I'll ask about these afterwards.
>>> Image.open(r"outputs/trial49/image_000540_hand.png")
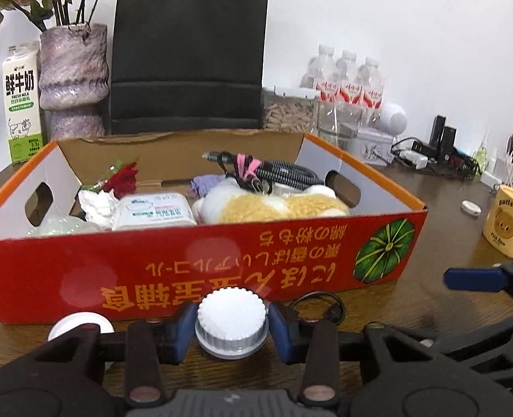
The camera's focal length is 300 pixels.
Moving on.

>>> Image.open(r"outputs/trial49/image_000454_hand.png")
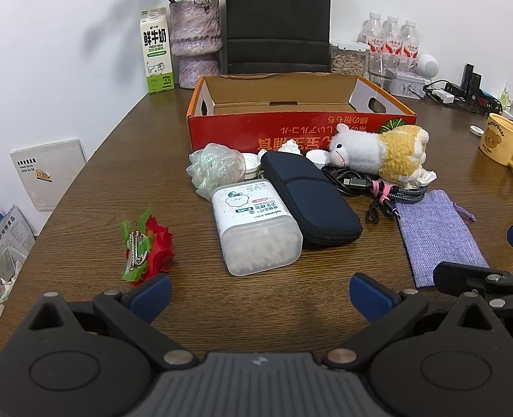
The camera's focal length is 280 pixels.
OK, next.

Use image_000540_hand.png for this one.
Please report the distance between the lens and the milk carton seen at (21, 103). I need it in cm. 39.5 centimetres
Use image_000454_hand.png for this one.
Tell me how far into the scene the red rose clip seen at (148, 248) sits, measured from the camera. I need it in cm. 22.0 centimetres
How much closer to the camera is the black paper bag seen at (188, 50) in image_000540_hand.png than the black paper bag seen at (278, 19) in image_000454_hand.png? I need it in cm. 12.9 centimetres
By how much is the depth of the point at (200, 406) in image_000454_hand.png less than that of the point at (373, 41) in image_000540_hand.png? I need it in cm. 55.6 centimetres
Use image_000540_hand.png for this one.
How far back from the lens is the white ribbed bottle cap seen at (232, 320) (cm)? 13.8 centimetres
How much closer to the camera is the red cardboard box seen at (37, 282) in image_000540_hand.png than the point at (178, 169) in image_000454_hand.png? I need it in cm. 24.5 centimetres
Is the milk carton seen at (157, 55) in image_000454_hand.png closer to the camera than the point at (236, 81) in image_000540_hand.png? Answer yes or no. No
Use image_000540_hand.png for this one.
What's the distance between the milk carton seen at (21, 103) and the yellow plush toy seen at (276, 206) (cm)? 51.7 centimetres
